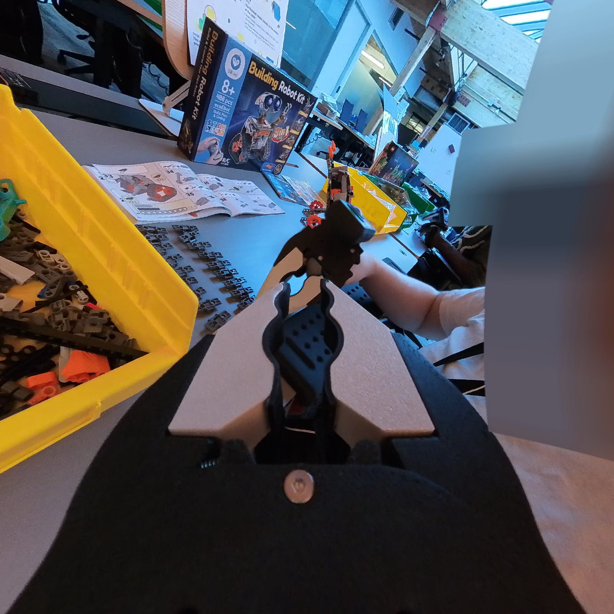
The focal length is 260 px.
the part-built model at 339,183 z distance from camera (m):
0.611
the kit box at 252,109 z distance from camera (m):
0.569
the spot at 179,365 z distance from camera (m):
0.082
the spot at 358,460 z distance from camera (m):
0.057
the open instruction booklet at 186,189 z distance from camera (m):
0.438
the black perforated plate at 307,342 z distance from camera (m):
0.345
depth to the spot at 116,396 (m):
0.176
